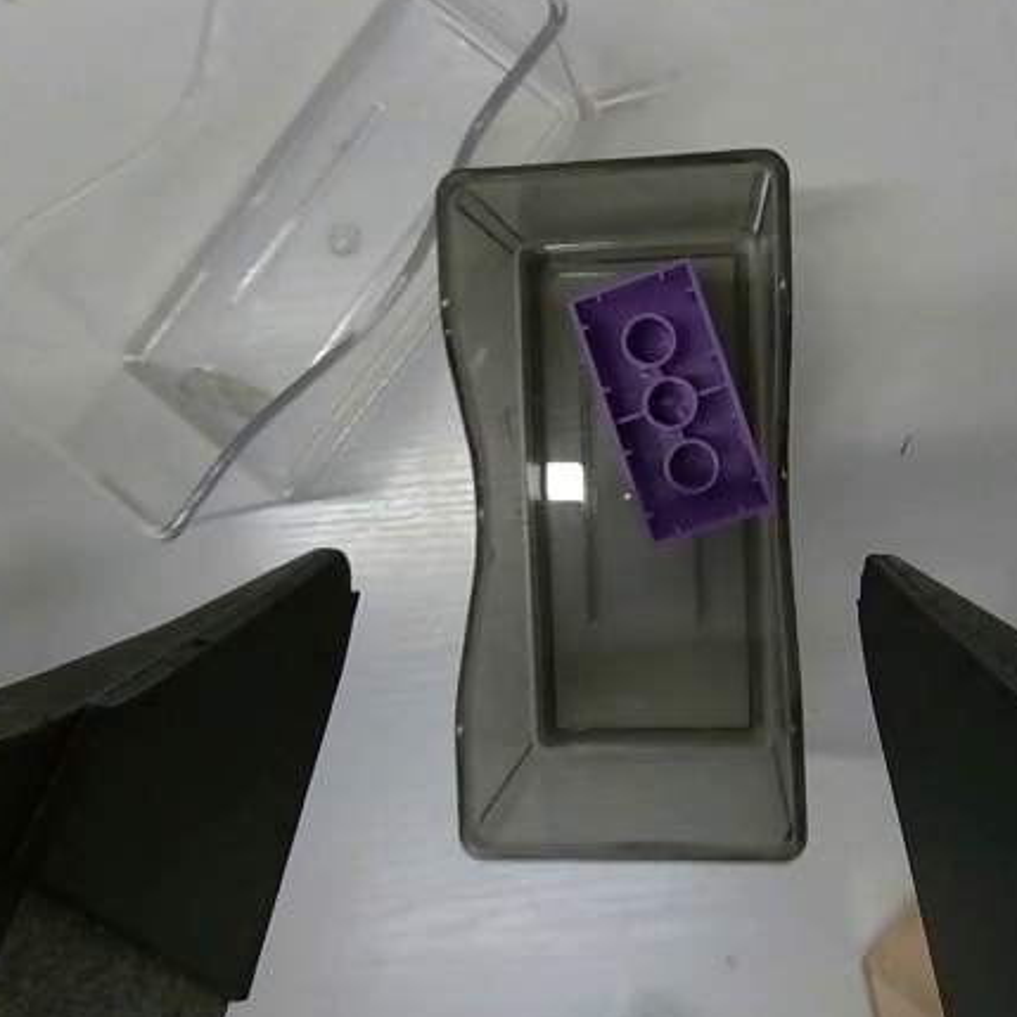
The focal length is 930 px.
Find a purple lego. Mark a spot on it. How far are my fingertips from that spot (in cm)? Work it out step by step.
Where the fingertips would meet: at (600, 575), depth ≈ 14.9 cm
Purple lego: at (655, 356), depth ≈ 22.9 cm
Ahead = object depth - fingertip depth = 22.9 - 14.9 = 8.0 cm
Right of the fingertips ≈ 1.0 cm
Down from the fingertips ≈ -4.3 cm
Straight-line distance = √(ahead² + right² + down²) = √(8.0² + 1.0² + (-4.3)²) = 9.1 cm
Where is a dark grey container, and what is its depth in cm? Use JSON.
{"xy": [629, 686], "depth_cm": 27.5}
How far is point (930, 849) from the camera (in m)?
0.113
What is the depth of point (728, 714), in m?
0.272
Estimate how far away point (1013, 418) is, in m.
0.263
